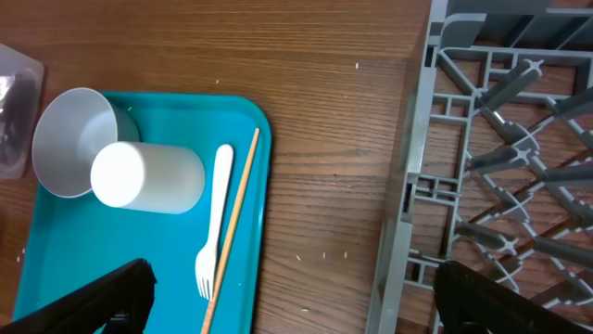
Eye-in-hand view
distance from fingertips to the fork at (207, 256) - 22.8 centimetres.
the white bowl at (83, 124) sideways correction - 25.8 centimetres left.
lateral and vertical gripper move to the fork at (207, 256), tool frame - 8.7 centimetres left, then 13.5 centimetres down.
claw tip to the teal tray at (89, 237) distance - 36.3 centimetres.
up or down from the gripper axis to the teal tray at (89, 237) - Down.
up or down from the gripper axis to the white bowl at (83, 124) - Down.
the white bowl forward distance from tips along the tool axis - 27.7 centimetres.
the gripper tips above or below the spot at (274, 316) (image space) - Above.
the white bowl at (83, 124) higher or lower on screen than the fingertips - Higher.
